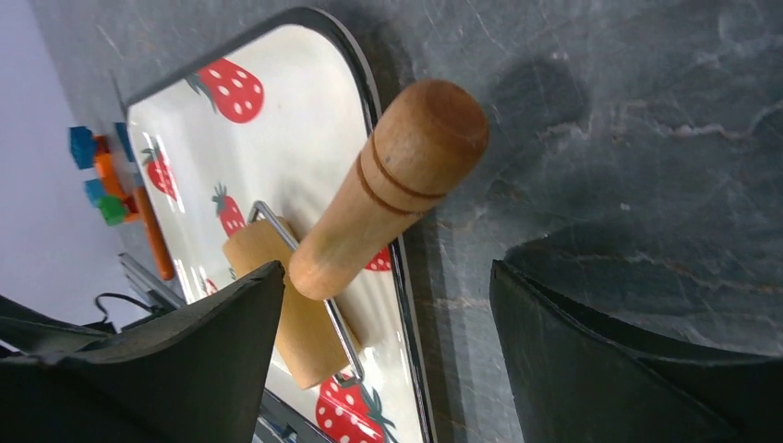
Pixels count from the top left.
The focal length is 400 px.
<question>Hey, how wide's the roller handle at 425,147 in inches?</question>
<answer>1.0</answer>
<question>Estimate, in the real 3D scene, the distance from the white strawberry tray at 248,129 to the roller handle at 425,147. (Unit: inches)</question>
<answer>7.1</answer>
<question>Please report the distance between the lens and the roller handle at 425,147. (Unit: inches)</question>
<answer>3.9</answer>
